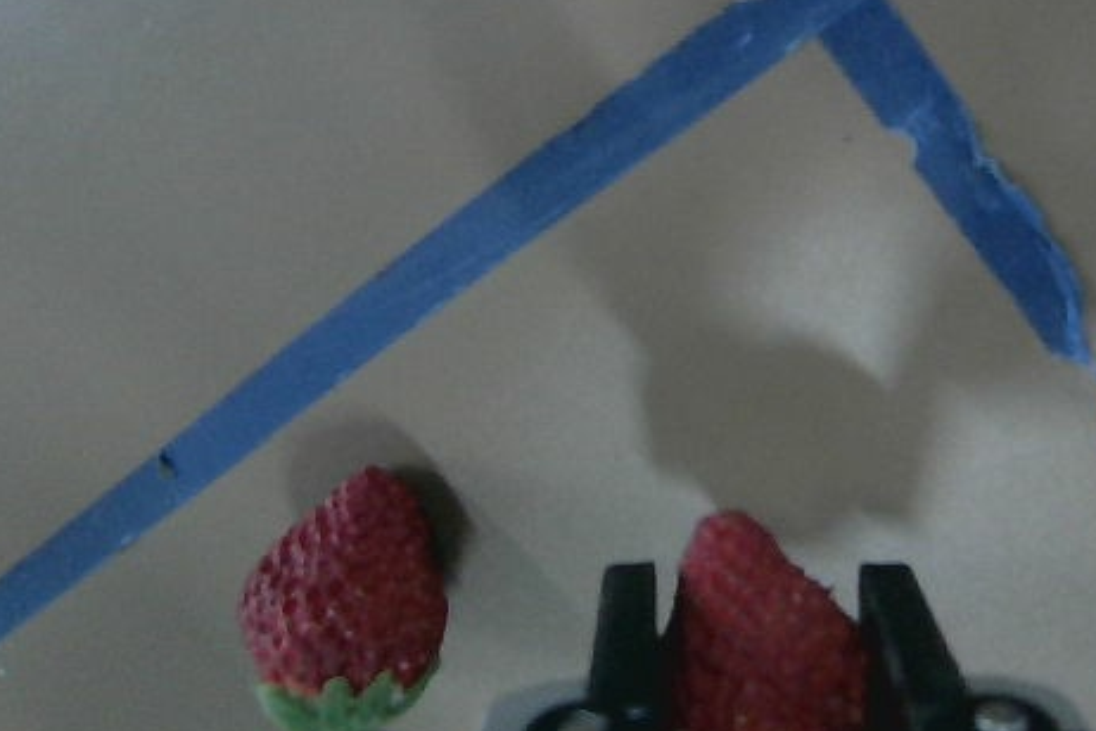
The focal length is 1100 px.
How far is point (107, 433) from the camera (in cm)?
18.9
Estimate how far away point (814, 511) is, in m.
0.166
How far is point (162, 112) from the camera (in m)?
0.163
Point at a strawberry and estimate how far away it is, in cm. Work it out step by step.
Location: (342, 606)
Opposite edges: (243, 629), (439, 581)
Size in the image = √((439 − 243)² + (629 − 581)²) = 202 px
Physical size ≈ 2.9 cm
Depth = focal length × physical size ÷ size in the image = 1100 × 2.9 ÷ 202 = 15.8 cm
